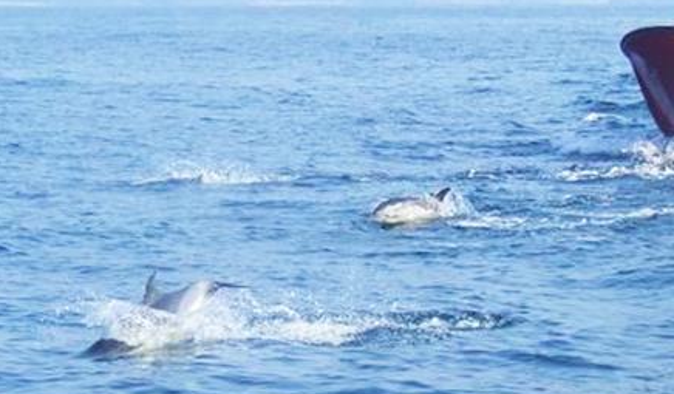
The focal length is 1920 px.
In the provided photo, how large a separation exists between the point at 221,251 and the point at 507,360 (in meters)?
9.05

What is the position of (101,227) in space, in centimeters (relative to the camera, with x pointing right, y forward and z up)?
(-419, 3417, -55)

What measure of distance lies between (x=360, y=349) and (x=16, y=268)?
8.44 metres

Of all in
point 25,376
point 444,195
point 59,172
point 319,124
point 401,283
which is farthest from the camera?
point 319,124

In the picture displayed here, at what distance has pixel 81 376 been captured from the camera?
2203 centimetres

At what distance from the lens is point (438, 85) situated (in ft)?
259

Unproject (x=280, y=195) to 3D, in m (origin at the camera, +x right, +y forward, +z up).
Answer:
(-1.13, 38.59, 0.03)

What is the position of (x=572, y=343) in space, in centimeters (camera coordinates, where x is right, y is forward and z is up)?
(294, 2406, -183)

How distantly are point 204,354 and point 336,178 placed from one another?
61.8ft

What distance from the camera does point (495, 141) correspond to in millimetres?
51554

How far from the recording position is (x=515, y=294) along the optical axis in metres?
27.2

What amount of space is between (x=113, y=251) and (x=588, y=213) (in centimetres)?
922

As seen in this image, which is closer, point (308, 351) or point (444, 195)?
point (308, 351)

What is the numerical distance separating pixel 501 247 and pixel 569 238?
1708mm

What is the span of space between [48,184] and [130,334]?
1809cm

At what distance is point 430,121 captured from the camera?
5874cm

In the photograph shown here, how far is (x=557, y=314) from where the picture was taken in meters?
25.9

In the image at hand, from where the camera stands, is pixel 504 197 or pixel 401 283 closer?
pixel 401 283

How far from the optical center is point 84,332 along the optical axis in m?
24.4

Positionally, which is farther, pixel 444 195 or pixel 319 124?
pixel 319 124

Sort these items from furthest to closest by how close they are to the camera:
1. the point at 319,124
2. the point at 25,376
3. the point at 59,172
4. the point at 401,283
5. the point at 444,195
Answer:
the point at 319,124, the point at 59,172, the point at 444,195, the point at 401,283, the point at 25,376

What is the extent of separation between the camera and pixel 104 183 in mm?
41426

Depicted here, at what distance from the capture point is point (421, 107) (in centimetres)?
6523
